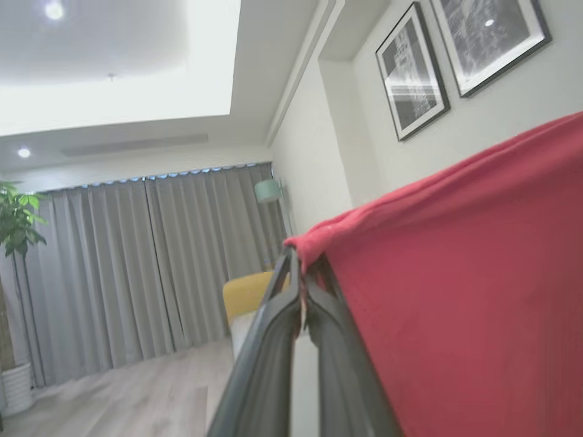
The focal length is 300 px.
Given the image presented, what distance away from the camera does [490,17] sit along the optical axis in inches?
46.21

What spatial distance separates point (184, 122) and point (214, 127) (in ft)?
1.10

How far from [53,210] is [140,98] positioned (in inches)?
68.39

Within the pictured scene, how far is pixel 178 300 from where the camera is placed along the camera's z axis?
3.46m

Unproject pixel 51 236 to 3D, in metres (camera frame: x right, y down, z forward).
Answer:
(-2.622, 0.196, 3.251)

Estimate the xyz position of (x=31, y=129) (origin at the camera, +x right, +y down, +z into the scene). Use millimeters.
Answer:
(-2377, -815, 2734)

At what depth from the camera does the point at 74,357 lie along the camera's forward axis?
307.6 centimetres

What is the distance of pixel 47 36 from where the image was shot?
1.95 meters

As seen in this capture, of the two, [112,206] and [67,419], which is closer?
[67,419]

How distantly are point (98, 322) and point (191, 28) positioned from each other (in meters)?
3.05

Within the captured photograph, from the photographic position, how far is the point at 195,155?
12.297 ft

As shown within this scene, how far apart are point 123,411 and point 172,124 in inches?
102.56

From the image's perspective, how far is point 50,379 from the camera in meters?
2.98

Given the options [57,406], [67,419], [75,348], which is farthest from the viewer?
[75,348]

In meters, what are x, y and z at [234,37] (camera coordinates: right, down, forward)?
(-0.424, -1.340, 2.245)

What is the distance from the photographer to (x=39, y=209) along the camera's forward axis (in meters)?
3.29

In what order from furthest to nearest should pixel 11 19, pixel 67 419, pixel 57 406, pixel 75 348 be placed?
pixel 75 348 → pixel 57 406 → pixel 67 419 → pixel 11 19

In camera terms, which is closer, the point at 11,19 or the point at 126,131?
the point at 11,19

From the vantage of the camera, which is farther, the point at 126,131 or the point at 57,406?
the point at 126,131

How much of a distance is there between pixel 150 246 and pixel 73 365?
1.46 meters

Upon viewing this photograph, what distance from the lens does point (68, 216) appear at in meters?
3.35

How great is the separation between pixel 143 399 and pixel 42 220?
2.12 m

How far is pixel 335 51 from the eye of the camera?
214.6 centimetres
